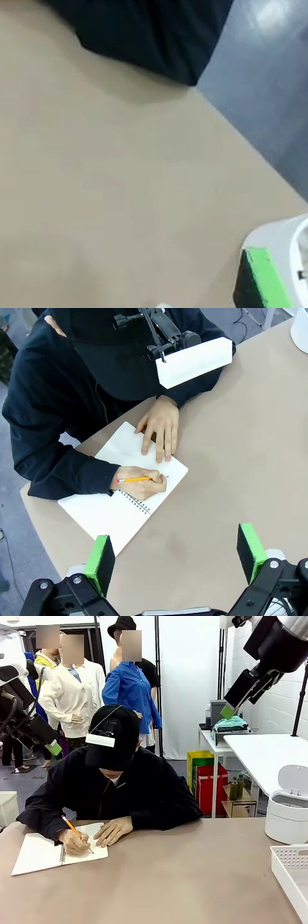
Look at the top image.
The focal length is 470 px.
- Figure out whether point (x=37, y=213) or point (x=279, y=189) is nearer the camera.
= point (x=37, y=213)
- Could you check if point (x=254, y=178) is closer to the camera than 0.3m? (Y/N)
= N
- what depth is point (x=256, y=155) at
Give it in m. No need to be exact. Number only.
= 0.70
